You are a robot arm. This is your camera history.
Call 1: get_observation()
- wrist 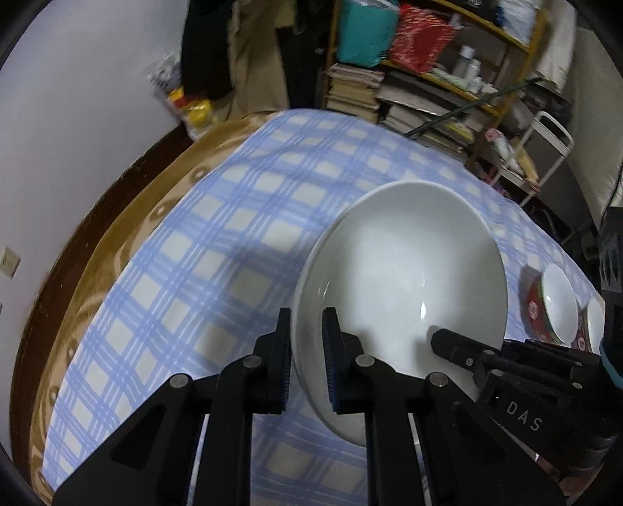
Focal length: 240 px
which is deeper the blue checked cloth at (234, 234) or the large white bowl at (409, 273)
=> blue checked cloth
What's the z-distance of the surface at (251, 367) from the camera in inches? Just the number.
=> 2.9
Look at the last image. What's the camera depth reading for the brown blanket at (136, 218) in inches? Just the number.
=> 12.2
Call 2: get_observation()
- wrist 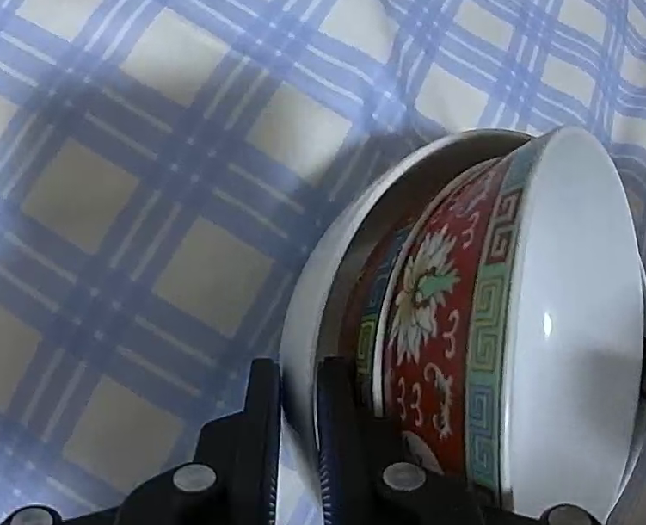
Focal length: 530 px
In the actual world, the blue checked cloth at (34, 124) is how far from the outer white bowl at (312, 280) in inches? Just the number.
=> 4.2
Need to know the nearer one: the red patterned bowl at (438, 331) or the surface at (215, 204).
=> red patterned bowl at (438, 331)
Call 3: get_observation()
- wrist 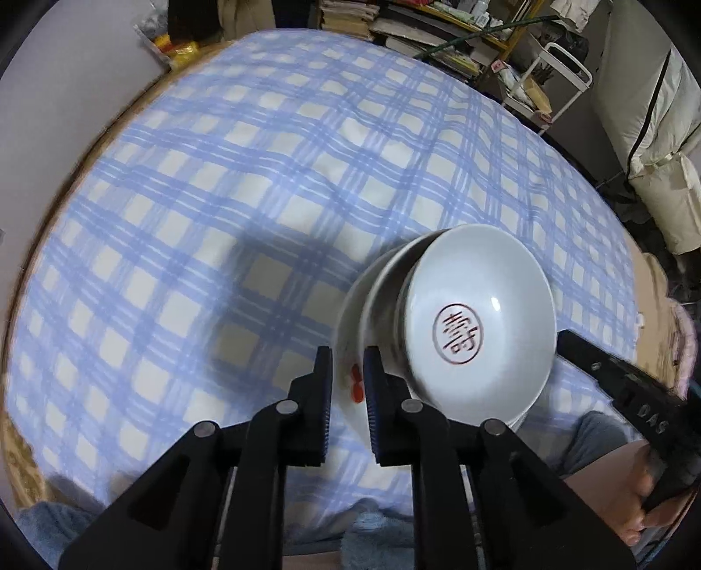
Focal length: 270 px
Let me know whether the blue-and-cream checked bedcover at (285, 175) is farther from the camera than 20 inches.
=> No
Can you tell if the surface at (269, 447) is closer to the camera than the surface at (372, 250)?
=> Yes
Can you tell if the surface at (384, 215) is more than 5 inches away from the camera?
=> Yes
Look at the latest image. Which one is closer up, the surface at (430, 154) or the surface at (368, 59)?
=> surface at (430, 154)
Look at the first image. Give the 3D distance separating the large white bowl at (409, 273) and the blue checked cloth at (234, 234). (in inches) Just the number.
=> 6.3
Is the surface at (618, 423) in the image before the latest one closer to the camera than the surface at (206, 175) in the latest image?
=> Yes
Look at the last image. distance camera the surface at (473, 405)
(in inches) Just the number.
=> 5.7
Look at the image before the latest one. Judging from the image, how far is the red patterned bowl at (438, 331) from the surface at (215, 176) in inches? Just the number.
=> 3.8
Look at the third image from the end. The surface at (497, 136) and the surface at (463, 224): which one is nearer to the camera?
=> surface at (463, 224)
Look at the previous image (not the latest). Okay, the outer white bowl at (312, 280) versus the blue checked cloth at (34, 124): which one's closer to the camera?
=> outer white bowl
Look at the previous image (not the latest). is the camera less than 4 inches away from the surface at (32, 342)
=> No
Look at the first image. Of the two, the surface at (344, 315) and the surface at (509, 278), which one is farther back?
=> surface at (509, 278)
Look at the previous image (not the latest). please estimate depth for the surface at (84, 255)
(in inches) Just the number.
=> 6.0
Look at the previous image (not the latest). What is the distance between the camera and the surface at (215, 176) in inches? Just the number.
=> 6.5
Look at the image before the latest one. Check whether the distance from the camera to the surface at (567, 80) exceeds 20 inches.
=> No
